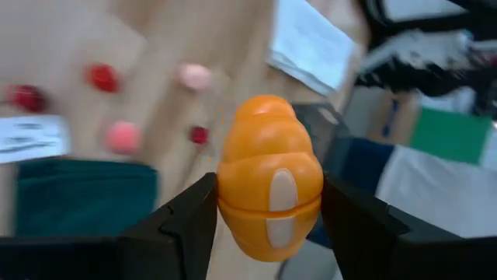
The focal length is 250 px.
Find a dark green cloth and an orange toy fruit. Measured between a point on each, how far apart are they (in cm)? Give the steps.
Dark green cloth: pixel (83, 197), depth ≈ 23.5 cm
Orange toy fruit: pixel (269, 172), depth ≈ 8.7 cm
Offset in the image plane ≈ 16.9 cm
Depth offset = 23.5 − 8.7 = 14.8 cm
Straight-line distance = √(offset in the image plane² + depth offset²) = √(16.9² + 14.8²) = 22.5 cm
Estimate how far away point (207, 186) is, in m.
0.09
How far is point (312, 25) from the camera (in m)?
0.45
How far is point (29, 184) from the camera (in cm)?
20.0
